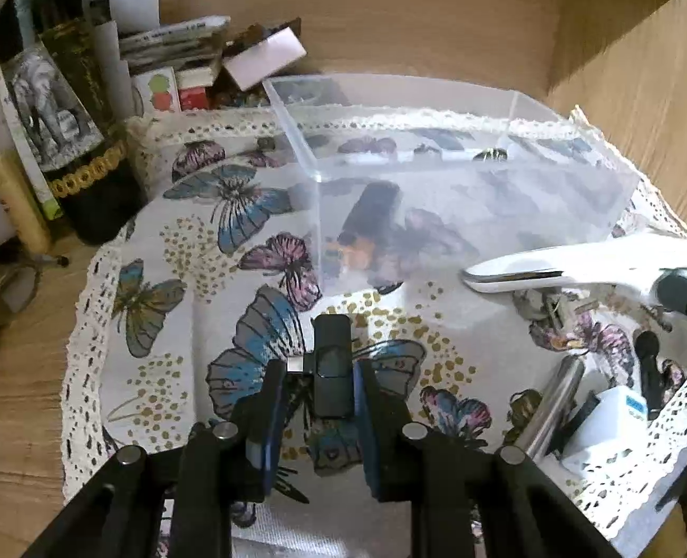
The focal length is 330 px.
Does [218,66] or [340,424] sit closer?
[340,424]

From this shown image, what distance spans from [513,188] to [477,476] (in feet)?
0.429

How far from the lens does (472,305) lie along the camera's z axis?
16.7cm

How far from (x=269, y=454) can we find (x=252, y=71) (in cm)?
29.7

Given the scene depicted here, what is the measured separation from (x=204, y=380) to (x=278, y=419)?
0.060m

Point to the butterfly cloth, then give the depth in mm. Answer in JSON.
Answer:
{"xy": [174, 275], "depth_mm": 167}

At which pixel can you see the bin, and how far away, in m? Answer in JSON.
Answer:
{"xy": [506, 195], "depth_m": 0.144}

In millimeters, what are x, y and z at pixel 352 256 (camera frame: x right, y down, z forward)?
(4, -10, 146)

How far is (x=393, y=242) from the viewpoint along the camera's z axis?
0.482 feet

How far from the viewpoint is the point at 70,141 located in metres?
0.134

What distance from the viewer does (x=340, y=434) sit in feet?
0.390

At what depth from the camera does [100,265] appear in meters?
0.174

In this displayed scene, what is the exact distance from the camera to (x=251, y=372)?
0.133 meters

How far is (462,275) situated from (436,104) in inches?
7.30

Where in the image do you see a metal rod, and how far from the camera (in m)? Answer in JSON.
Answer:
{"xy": [553, 396], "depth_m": 0.122}

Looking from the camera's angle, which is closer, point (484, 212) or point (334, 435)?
point (334, 435)

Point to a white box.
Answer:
[606,422]

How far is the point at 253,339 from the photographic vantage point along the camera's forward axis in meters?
0.143

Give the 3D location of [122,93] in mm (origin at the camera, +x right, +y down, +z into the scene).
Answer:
(-164, -144, 174)

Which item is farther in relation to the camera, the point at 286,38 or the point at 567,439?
the point at 286,38

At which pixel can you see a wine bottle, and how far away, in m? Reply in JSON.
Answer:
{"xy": [68, 122], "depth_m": 0.126}

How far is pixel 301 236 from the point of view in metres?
0.192
